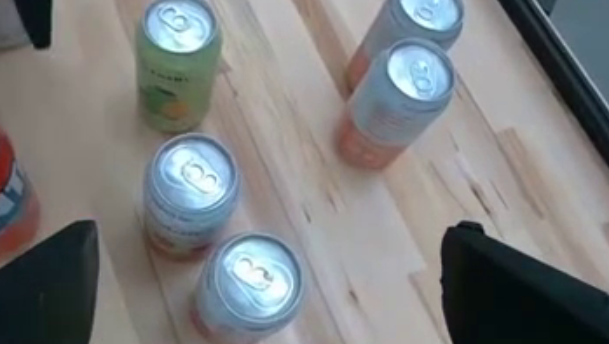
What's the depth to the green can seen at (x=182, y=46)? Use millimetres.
394

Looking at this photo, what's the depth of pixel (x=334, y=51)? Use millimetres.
573

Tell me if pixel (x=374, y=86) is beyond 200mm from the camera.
yes

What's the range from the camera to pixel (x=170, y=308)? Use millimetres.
438

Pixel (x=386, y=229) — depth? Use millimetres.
514

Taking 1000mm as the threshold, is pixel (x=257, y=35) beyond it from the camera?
no

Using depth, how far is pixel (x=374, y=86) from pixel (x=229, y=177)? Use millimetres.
145

